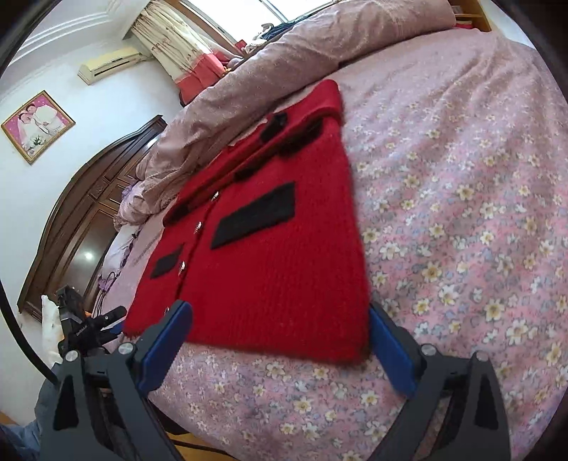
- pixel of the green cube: no green cube in view
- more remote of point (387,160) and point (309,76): point (309,76)
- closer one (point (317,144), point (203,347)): point (203,347)
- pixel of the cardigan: (277,283)
